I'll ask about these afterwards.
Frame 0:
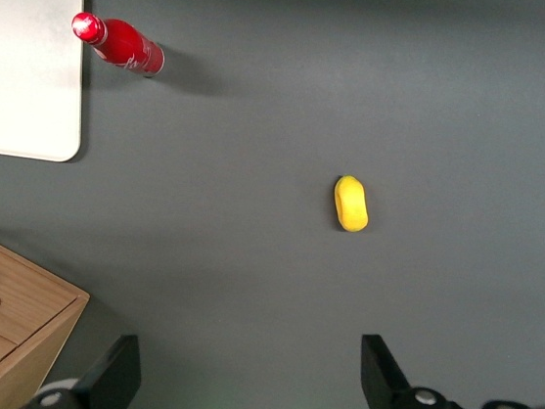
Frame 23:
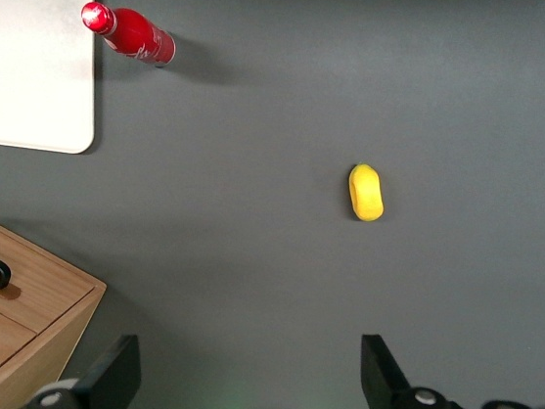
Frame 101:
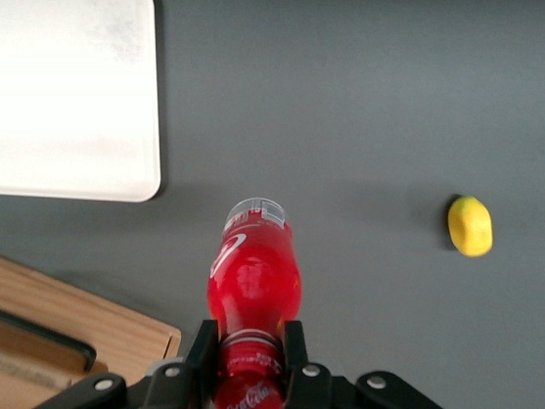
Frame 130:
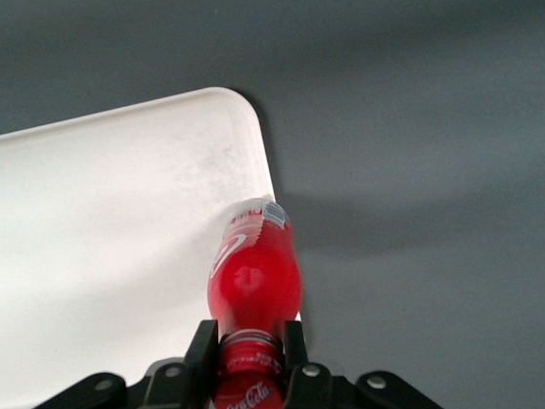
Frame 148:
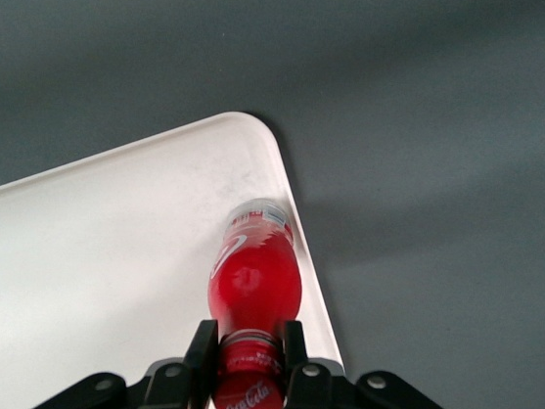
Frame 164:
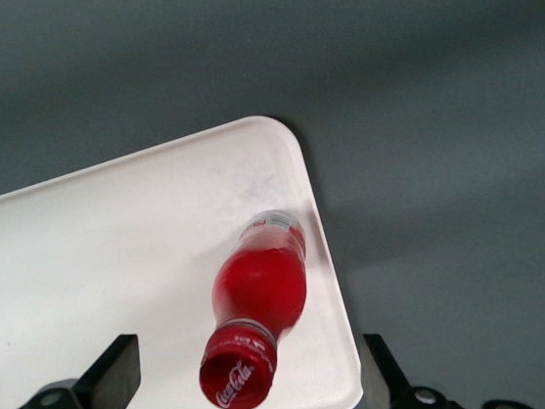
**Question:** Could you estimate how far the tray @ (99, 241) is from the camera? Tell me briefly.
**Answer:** Estimated at 314 millimetres.

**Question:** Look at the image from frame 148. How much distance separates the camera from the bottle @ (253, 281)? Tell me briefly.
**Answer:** It's about 177 millimetres away.

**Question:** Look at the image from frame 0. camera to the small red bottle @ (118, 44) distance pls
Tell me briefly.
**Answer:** Looks like 414 millimetres.

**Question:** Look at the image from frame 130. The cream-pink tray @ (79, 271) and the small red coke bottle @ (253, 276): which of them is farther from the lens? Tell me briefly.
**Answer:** The cream-pink tray, by depth.

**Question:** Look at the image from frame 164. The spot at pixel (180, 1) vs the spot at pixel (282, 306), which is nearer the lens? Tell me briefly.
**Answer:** The nearer one is the spot at pixel (282, 306).

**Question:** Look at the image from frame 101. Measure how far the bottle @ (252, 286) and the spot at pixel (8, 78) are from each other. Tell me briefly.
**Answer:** 445 millimetres

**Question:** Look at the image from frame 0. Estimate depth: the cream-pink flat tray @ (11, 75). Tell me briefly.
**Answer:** About 550 millimetres from the camera.

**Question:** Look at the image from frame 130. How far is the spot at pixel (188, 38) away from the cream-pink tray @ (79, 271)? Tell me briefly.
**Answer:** It comes to 223 millimetres.

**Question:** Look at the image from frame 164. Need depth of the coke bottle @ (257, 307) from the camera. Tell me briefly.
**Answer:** I'd estimate 169 millimetres.

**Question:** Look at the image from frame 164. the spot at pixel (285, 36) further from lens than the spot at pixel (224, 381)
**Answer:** Yep.

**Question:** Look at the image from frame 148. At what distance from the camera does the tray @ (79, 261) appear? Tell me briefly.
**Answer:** The depth is 315 millimetres.

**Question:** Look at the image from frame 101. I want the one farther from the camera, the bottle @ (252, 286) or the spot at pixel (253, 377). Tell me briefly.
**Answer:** The more distant is the bottle @ (252, 286).

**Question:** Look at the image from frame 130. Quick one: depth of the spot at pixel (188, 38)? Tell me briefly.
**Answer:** Estimated at 293 millimetres.

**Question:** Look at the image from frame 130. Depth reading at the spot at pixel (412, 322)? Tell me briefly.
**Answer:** Looks like 350 millimetres.

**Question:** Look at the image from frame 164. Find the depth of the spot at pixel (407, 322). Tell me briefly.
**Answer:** The camera is 316 millimetres from the spot at pixel (407, 322).

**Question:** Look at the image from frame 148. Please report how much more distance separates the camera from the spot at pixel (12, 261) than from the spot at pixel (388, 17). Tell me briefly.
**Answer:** Approximately 43 millimetres.

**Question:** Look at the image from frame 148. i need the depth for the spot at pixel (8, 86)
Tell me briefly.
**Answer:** The camera is 288 millimetres from the spot at pixel (8, 86).

